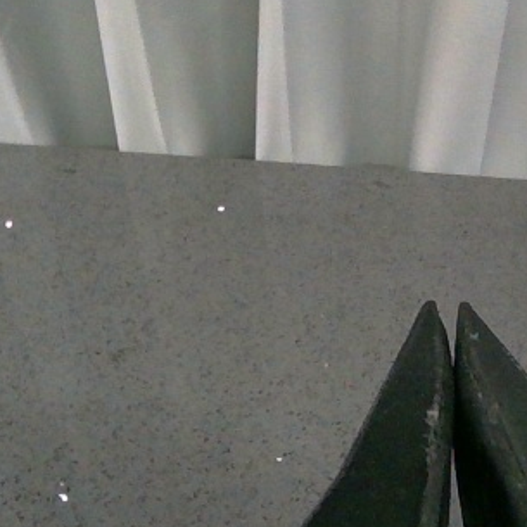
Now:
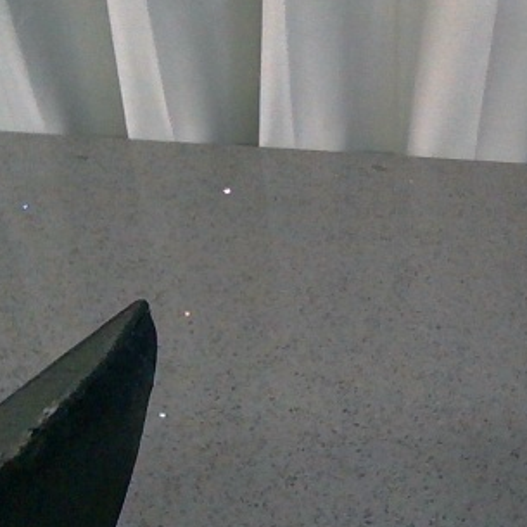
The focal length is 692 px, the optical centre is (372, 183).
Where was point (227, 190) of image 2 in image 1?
[220, 208]
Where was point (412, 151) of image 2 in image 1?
[415, 166]
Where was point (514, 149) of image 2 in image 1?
[521, 164]
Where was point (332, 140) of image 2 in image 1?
[332, 153]
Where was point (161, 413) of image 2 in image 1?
[146, 458]
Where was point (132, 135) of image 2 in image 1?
[122, 147]
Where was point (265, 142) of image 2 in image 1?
[261, 155]
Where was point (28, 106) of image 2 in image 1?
[14, 115]
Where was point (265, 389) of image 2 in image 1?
[257, 430]
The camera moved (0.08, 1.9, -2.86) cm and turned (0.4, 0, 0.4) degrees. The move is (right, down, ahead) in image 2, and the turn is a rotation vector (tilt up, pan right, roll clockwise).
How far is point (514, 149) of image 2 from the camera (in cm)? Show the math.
In image 1: (521, 164)
Lens distortion: small
Without the rotation = (521, 164) rotated by (-0.4, 0, -0.4) degrees = (521, 168)
Shift in y = 168 - 149 = 19 px
Pixels from centre = 168 - 183 = -15 px
Depth = (focal length × move down - pixels from centre × move ahead) / shift = (692 × 1.9 - (-15) × (-2.86)) / 19 = (1314.8 - 42.9) / 19 = 1271.9 / 19 = 66.9 cm
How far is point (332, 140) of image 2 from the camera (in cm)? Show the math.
In image 1: (332, 153)
Lens distortion: small
Without the rotation = (332, 153) rotated by (-0.4, 0, -0.4) degrees = (332, 158)
Shift in y = 158 - 140 = 18 px
Pixels from centre = 158 - 183 = -25 px
Depth = (focal length × move down - pixels from centre × move ahead) / shift = (692 × 1.9 - (-25) × (-2.86)) / 18 = (1314.8 - 71.5) / 18 = 1243.3 / 18 = 69.1 cm
